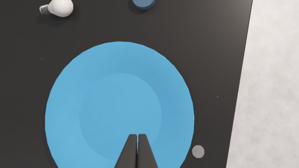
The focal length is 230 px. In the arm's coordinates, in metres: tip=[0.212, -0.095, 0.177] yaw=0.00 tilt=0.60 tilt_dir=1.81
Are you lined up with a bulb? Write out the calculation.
Bulb: pixel (58, 6)
Going straight down, the gripper lands at: (173, 104)
Offset right in the picture ≈ -0.193 m
Offset up in the picture ≈ 0.169 m
Picture right, in the arm's axes = (cos(yaw), sin(yaw)) = (cos(0.00), sin(0.00)) = (1.000, 0.000)
Picture up, in the arm's axes = (-sin(yaw), cos(yaw)) = (0.000, 1.000)
Move = offset right × picture right + offset up × picture up = -0.193 × (1.000, 0.000) + 0.169 × (0.000, 1.000) = (-0.193, 0.169) m
Goal = tip + move = (0.212, -0.095) + (-0.193, 0.169) = (0.019, 0.074) m
Distance to move = √((-0.193)² + 0.169²) = 0.257 m
Lined up (within 0.02 m)? 0.257 ≥ 0.02, so no
